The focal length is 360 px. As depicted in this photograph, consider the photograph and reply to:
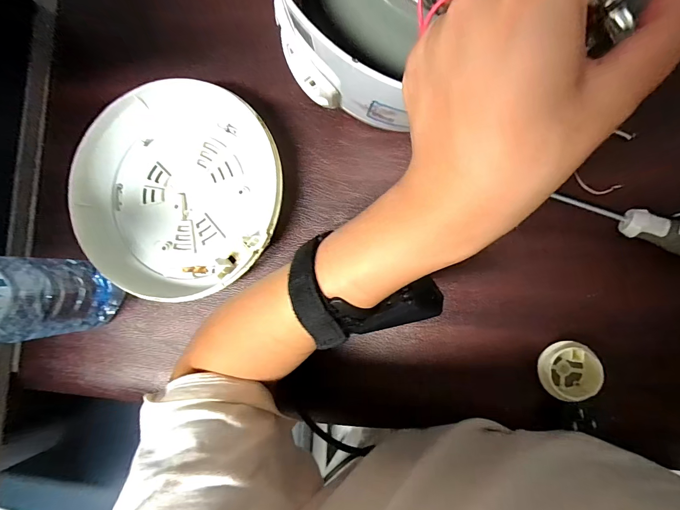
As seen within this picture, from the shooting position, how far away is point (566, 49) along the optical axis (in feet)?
0.373

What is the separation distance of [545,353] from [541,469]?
0.111 m

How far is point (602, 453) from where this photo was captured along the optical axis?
255 mm

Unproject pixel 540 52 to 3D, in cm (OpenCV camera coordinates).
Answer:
(6.4, -6.5, 11.5)

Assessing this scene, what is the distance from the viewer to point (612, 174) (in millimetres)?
310

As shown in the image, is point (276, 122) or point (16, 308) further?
point (276, 122)

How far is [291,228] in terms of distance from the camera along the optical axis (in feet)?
1.164

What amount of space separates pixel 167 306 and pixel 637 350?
426 mm

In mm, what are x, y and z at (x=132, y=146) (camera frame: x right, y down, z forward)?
(-213, -112, 370)

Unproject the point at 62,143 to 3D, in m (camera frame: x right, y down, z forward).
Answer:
(-0.318, -0.128, 0.413)

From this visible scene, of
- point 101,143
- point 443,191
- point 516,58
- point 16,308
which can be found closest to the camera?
point 516,58

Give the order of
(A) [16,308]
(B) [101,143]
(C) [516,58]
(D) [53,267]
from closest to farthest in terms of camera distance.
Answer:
(C) [516,58], (A) [16,308], (D) [53,267], (B) [101,143]

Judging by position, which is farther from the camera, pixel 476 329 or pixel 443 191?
pixel 476 329

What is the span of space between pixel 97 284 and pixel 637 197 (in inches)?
19.77

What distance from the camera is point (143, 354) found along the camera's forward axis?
1.200 ft

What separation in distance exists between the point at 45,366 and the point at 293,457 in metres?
0.321

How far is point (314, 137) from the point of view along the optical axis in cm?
35.5

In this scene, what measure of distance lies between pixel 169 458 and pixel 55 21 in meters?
0.477

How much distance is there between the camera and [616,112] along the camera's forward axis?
0.428 feet

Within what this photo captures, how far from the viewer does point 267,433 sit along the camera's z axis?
24.6 centimetres

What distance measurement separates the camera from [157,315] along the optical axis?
0.368m

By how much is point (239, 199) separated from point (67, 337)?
23.5 centimetres

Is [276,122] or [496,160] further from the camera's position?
[276,122]
